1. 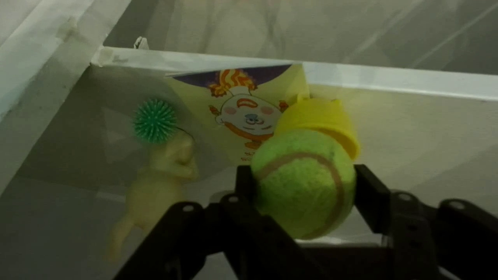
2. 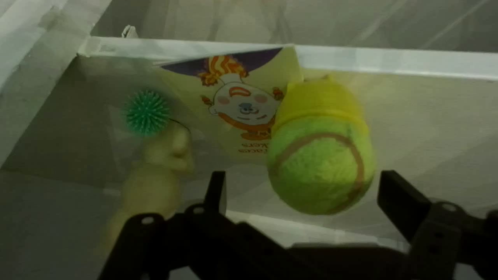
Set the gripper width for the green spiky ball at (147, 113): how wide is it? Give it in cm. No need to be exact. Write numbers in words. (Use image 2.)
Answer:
four centimetres
